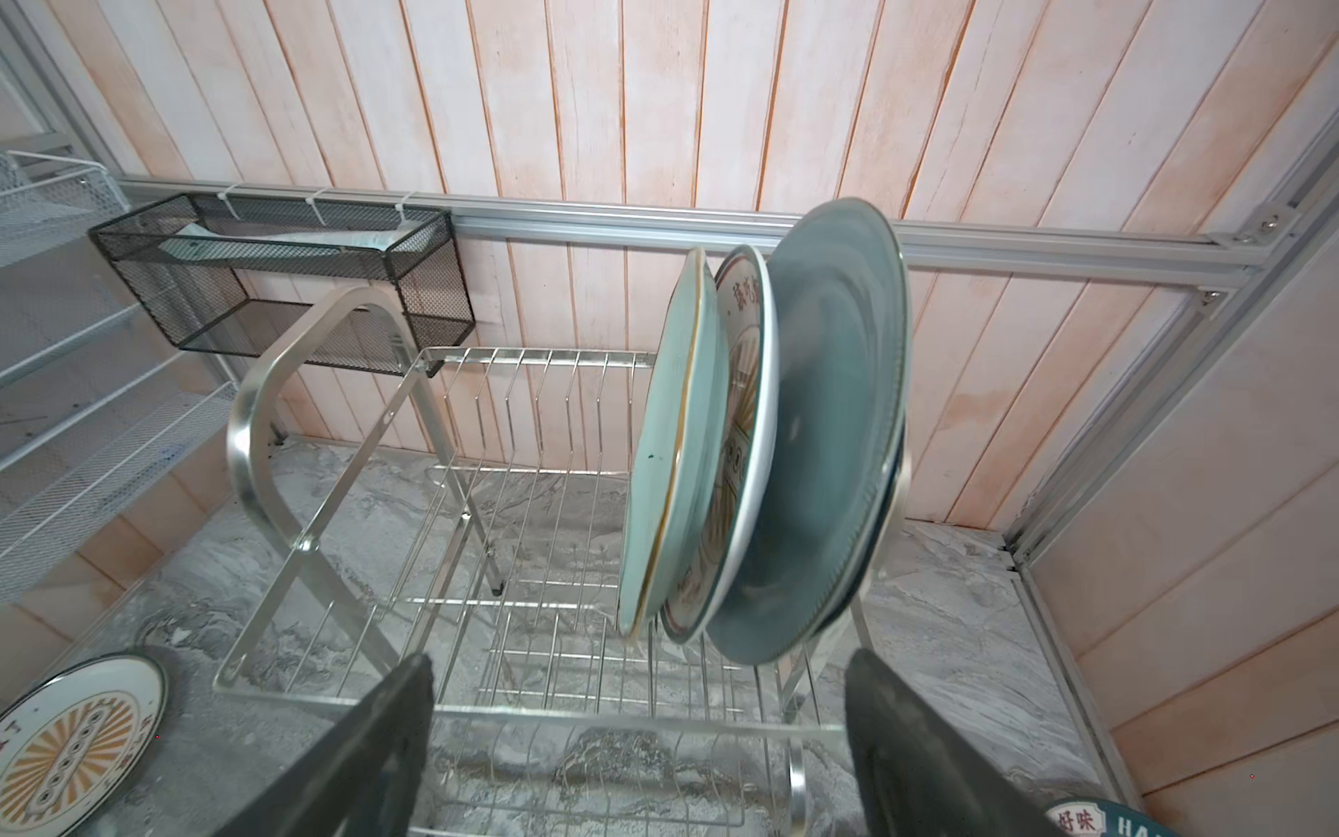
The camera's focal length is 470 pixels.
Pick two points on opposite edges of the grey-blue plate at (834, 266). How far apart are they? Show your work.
True size ≈ 17.8 cm
Edges: (785, 652), (859, 200)
Size in pixels = √((859 - 785)² + (652 - 200)²) = 458 px
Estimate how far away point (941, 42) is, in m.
0.380
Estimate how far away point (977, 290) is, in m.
0.488
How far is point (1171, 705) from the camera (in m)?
0.460
